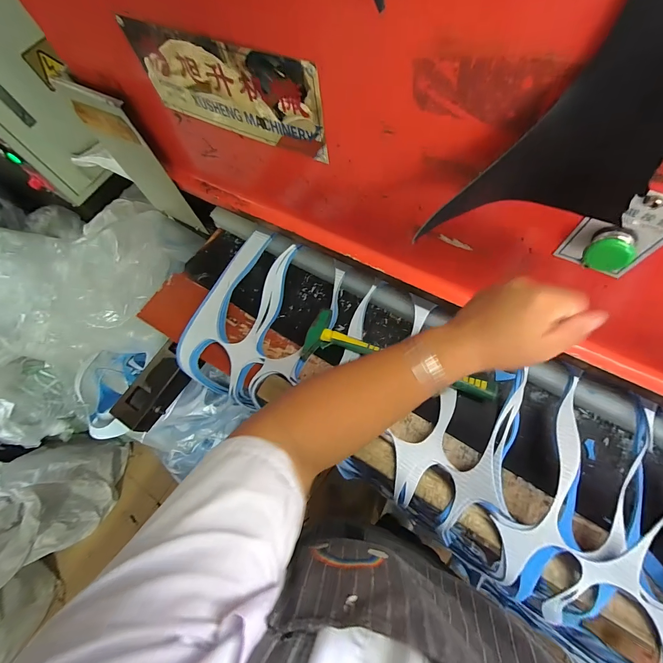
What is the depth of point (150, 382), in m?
0.567
